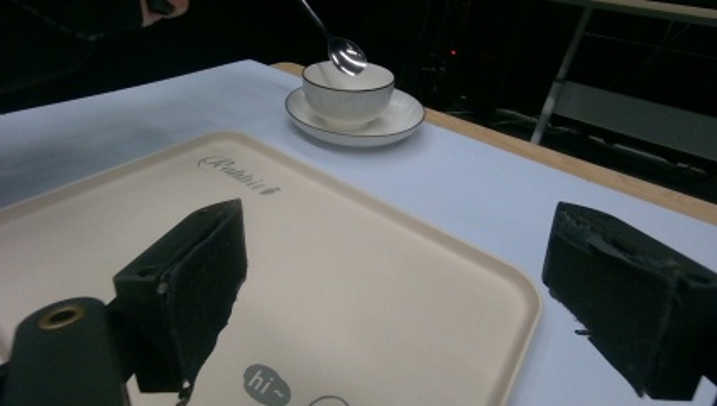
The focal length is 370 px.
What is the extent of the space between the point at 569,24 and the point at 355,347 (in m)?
1.792

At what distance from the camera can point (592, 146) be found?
189.3cm

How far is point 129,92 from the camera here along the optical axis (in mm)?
527

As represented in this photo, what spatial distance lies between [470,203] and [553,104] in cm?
148.2

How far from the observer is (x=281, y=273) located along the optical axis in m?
0.278

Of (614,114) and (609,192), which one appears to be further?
(614,114)

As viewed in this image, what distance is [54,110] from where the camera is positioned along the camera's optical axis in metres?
0.460

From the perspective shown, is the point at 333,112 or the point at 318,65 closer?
the point at 333,112

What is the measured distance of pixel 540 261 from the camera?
1.028 feet

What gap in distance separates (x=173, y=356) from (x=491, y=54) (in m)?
2.008

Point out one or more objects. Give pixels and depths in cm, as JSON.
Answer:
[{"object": "bowl", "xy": [347, 93], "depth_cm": 40.5}]

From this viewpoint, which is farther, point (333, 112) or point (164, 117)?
point (164, 117)

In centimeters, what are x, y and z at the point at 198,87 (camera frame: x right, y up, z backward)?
(-24.5, 17.8, -56.4)

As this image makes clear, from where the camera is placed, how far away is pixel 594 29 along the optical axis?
145.4cm

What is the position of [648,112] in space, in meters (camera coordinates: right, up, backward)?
(1.120, 0.348, -1.405)

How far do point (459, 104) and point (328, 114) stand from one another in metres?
1.769

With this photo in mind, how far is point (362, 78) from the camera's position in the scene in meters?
0.485

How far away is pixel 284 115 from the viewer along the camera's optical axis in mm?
506
